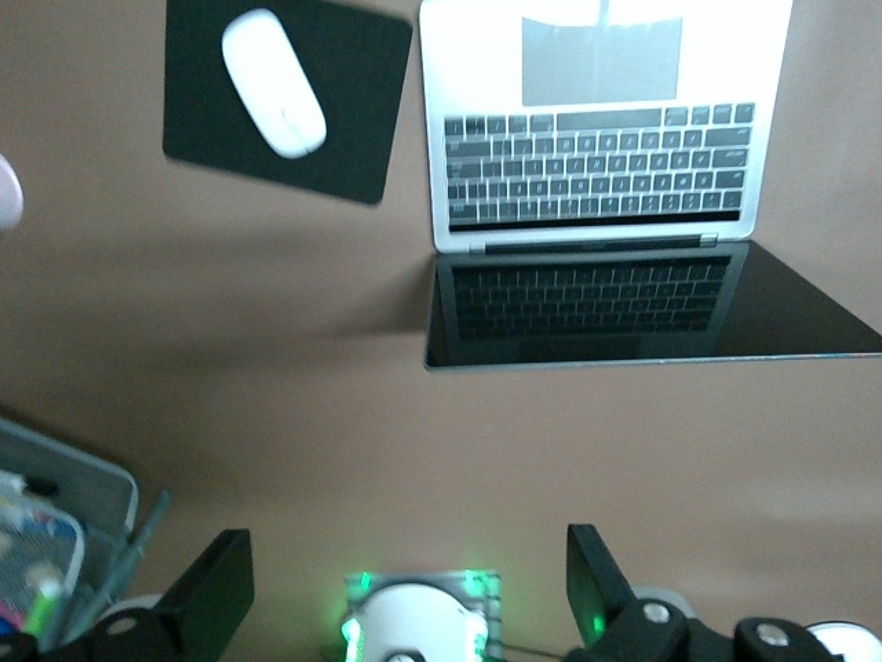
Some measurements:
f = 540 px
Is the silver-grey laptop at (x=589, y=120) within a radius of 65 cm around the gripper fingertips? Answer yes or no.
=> yes
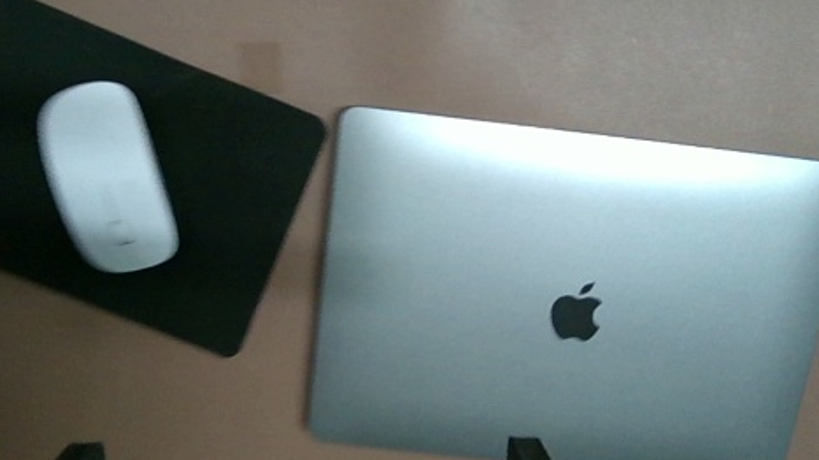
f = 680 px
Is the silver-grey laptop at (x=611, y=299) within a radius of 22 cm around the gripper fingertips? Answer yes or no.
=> no
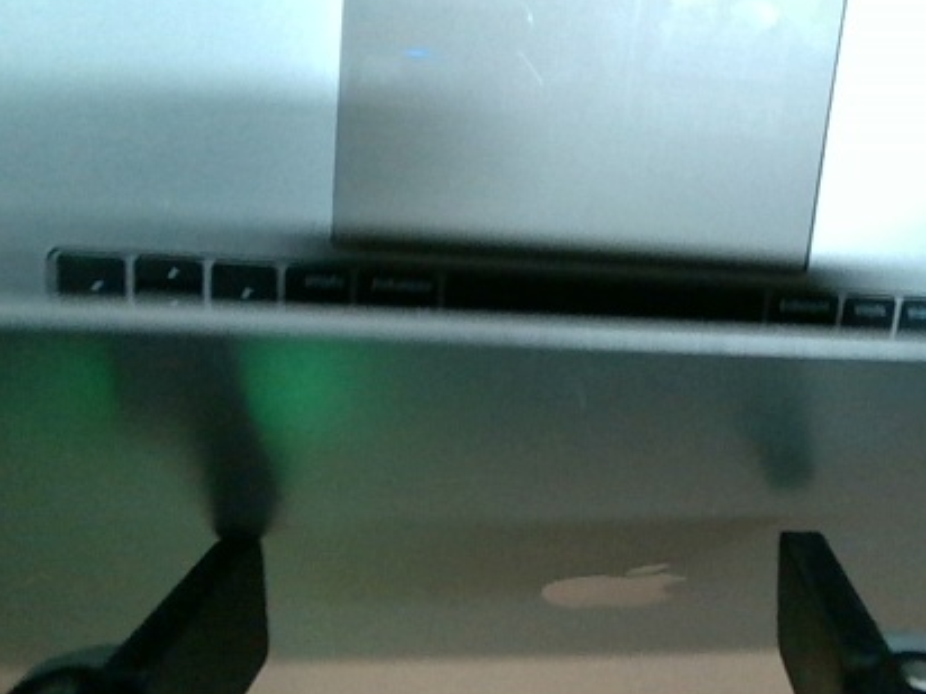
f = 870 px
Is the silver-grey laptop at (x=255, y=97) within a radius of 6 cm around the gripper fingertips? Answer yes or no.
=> no
